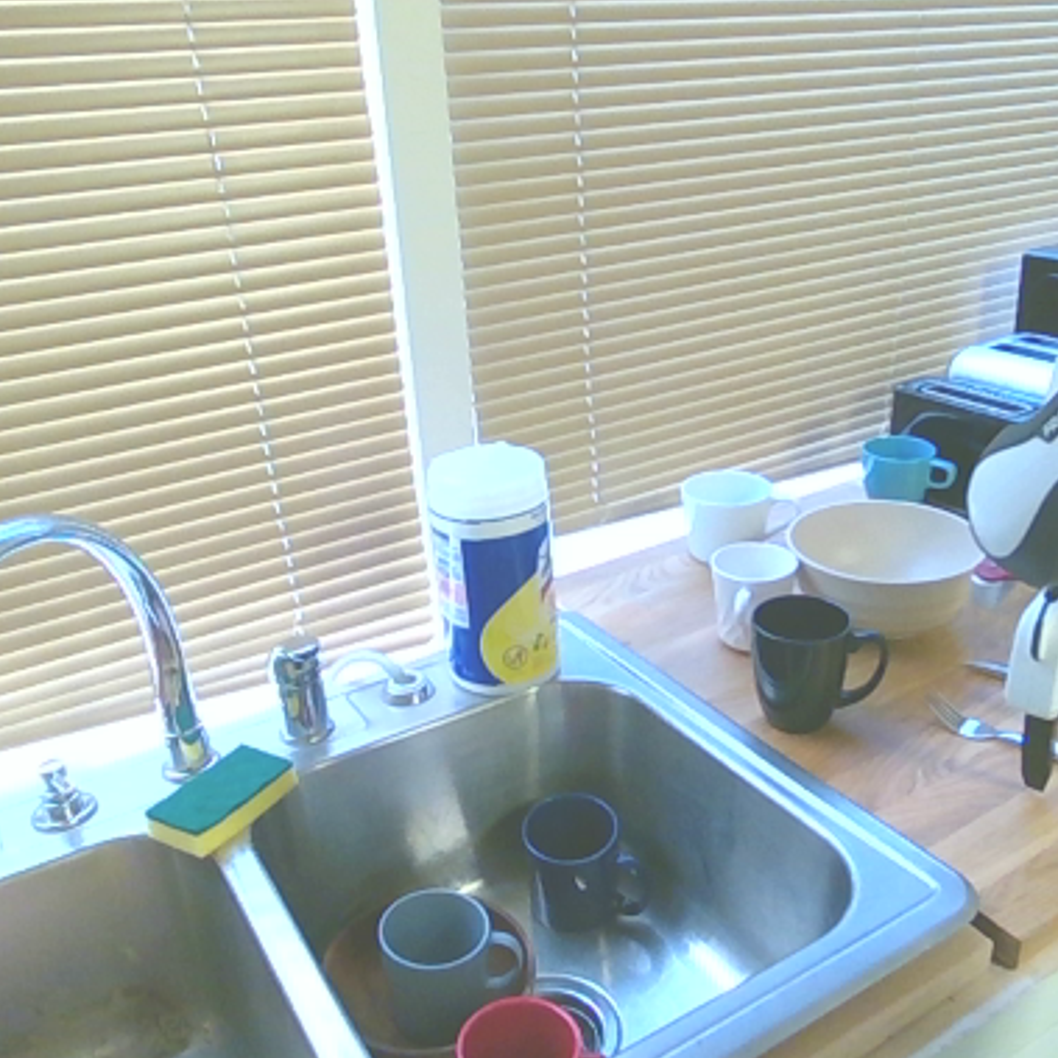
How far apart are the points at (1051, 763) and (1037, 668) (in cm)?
11.4
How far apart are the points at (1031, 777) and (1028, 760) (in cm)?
1.7
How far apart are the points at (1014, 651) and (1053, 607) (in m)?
0.040
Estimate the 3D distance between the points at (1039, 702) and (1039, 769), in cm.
10.3
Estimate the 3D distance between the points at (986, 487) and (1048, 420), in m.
0.063
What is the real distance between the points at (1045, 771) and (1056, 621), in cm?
15.1
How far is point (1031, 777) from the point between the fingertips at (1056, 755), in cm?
5.0
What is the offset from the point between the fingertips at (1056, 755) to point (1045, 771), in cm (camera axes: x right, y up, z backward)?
-3.0, -0.3, 4.7
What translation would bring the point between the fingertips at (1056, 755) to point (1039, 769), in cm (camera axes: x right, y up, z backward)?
-3.3, -0.1, 4.4
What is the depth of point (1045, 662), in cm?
75.2
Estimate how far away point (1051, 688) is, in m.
0.754
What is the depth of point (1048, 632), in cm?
74.9
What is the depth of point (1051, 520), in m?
0.632
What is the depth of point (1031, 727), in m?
0.820
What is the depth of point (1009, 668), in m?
0.770
